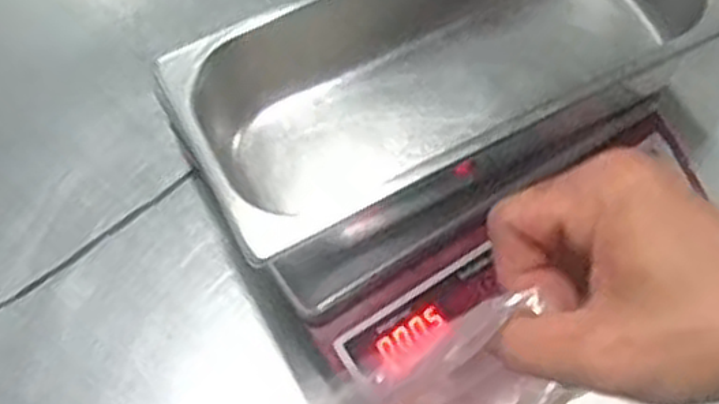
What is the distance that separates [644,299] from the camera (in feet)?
1.070

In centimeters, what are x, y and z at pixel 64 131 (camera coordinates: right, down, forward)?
(-24.3, -5.8, 83.7)

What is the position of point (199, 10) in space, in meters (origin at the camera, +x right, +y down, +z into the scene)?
(-0.137, -0.166, 0.865)

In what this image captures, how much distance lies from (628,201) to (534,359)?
66 mm

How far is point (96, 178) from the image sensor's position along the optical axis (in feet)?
2.673

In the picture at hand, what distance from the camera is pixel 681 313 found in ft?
1.053

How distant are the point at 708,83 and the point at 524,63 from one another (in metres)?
0.199

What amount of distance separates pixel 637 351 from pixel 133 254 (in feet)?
1.744

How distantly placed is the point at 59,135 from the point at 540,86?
0.407 metres

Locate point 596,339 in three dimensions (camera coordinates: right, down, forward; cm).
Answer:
(8.2, 4.8, 33.0)

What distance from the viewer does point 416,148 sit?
26.58 inches

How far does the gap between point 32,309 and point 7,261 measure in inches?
1.87

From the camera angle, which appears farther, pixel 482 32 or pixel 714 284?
pixel 482 32

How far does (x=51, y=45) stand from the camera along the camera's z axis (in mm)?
868

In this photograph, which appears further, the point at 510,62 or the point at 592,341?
the point at 510,62

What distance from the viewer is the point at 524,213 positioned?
354 mm

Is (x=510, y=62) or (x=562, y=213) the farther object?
(x=510, y=62)

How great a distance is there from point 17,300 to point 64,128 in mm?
153

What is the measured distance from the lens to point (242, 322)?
2.427 ft

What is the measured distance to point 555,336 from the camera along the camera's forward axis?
1.126 ft

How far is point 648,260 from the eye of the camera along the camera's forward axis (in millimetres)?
329
